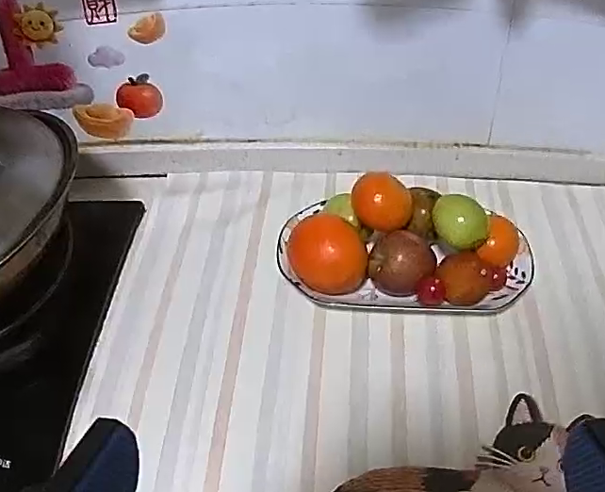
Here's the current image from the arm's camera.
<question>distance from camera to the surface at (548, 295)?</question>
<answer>~58.4 cm</answer>
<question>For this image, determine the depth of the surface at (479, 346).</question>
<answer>~54.4 cm</answer>
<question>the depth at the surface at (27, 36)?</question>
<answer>~62.6 cm</answer>
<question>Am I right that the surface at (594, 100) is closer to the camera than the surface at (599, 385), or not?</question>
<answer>no</answer>
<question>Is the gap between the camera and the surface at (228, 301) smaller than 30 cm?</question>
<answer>no</answer>
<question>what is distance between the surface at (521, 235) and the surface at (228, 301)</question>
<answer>~32.9 cm</answer>
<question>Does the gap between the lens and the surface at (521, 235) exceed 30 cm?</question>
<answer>yes</answer>
